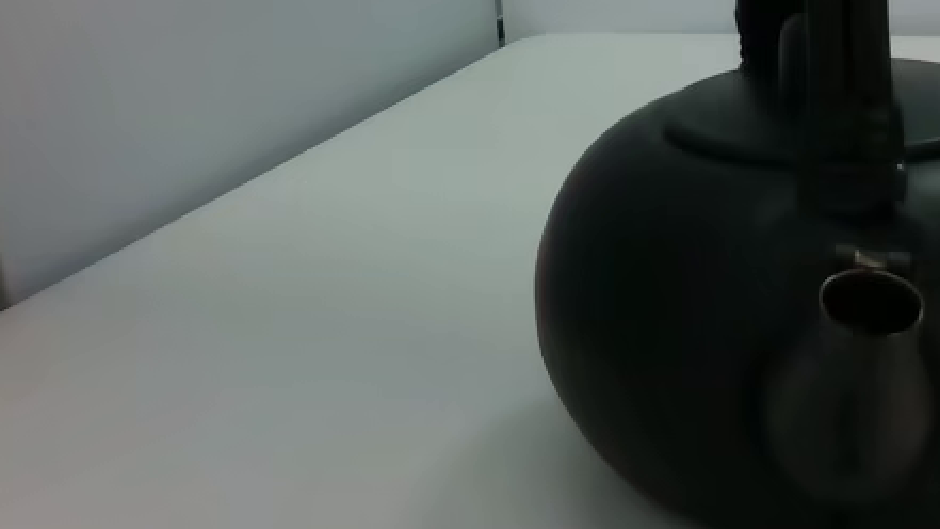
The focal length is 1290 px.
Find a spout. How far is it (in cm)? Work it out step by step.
Position in the image: (847, 399)
Opposite edges: (794, 352), (930, 428)
Size in pixels = √((930 - 794)² + (428 - 352)²) = 156 px
Actual size ≈ 2.6 cm
Depth = focal length · actual size / size in pixels = 1290 · 2.6 / 156 = 21.5 cm
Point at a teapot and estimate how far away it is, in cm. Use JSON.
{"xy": [847, 184], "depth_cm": 23.9}
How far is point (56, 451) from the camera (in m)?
0.367
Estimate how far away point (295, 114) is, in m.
0.615
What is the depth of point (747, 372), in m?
0.246
